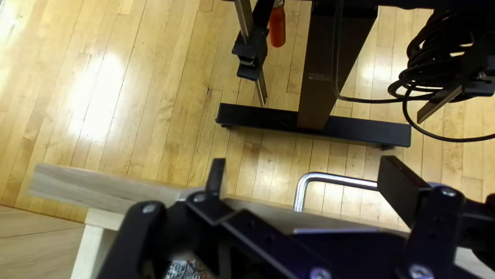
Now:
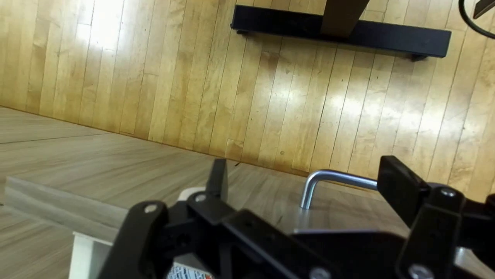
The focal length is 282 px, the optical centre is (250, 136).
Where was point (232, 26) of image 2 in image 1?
[217, 120]
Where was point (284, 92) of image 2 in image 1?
[266, 180]
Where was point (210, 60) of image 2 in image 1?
[196, 150]
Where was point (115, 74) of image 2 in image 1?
[101, 164]
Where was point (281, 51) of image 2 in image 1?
[263, 142]
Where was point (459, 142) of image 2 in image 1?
hidden
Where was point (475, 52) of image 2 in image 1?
[435, 142]
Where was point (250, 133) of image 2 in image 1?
hidden
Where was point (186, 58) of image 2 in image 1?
[172, 149]
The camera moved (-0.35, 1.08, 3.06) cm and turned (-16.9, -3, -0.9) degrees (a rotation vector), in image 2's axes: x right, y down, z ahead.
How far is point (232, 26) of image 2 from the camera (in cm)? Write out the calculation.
Same point in image 1: (217, 120)
Lens distortion: small
Corrected for the turn = (217, 120) rotated by (16.9, 3, 0.9) degrees = (231, 32)
Disparity in y = 32 - 26 = 6 px, too small to triangulate
Depth by eye ≈ 87.2 cm
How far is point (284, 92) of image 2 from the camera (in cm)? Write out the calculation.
Same point in image 1: (266, 180)
Lens distortion: small
Corrected for the turn = (266, 180) rotated by (16.9, 3, 0.9) degrees = (281, 97)
Disparity in y = 97 - 92 = 5 px, too small to triangulate
Depth by eye ≈ 92.1 cm
